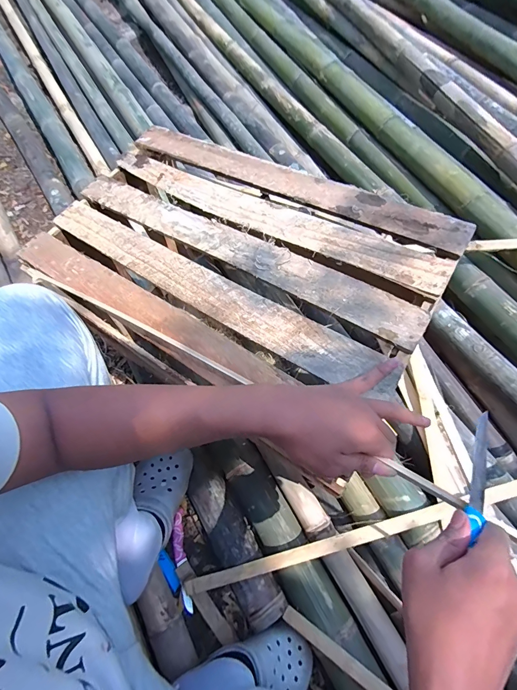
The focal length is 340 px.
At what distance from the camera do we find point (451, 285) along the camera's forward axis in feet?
3.198

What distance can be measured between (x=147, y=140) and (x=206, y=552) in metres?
0.832

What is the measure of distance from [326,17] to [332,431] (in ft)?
7.628

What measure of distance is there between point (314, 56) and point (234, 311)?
153.0 centimetres

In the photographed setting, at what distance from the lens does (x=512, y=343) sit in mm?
874

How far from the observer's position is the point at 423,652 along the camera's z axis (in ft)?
0.784

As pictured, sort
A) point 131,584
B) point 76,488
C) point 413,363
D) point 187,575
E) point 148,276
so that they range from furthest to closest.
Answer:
point 413,363
point 187,575
point 131,584
point 148,276
point 76,488

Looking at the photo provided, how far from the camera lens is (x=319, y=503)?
68.8 centimetres

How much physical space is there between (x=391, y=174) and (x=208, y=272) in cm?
92.8

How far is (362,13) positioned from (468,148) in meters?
0.950

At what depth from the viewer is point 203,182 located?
0.573m

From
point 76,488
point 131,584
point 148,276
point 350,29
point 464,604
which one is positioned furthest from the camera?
point 350,29

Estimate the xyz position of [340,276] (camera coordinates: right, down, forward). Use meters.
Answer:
(0.108, -0.091, 0.452)

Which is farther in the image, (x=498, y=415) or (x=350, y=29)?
(x=350, y=29)

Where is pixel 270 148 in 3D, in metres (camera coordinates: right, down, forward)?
(0.046, -0.736, 1.276)

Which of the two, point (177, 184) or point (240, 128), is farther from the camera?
point (240, 128)

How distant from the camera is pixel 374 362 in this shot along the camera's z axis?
39.8cm

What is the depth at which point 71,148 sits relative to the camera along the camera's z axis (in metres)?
1.291

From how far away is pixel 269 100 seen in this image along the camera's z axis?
1559 millimetres

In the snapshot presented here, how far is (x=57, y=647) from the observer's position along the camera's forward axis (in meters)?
0.280

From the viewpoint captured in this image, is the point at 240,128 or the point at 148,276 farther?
the point at 240,128

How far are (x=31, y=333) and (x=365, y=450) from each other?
43.6cm

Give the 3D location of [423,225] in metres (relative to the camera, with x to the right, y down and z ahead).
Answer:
(0.222, -0.161, 0.461)
